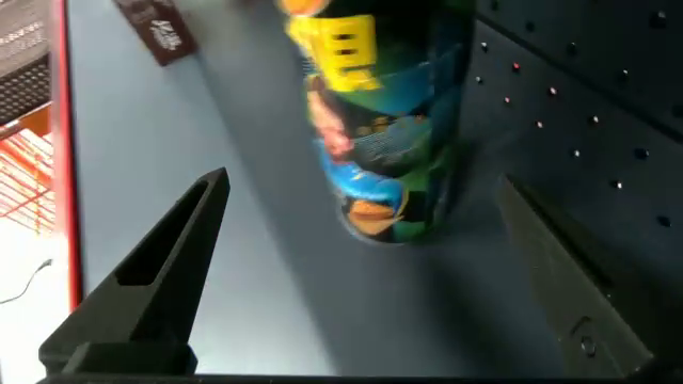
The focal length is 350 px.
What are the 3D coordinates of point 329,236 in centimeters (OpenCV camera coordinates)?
(-0.8, 3.0, 23.0)

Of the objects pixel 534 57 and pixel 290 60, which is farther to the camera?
pixel 290 60

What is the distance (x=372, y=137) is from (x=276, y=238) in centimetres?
12.9

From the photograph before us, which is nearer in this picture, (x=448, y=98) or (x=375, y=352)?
(x=448, y=98)

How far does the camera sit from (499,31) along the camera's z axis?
20.7 centimetres

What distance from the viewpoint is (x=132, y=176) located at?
0.296m

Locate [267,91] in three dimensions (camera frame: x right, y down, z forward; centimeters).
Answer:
(-6.8, -9.2, 32.7)

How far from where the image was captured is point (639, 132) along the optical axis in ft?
0.549

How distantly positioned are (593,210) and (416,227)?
10.7 cm

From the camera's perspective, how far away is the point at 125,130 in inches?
13.06

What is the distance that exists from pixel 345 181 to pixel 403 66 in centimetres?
6.9

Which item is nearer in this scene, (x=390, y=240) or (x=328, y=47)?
(x=328, y=47)

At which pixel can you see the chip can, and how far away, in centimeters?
[390,139], 13.2 centimeters

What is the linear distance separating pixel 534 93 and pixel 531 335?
0.444 ft

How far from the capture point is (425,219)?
0.613 feet

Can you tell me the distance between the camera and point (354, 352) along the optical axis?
0.189m

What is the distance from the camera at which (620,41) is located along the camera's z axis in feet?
0.509

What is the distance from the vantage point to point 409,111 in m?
0.121
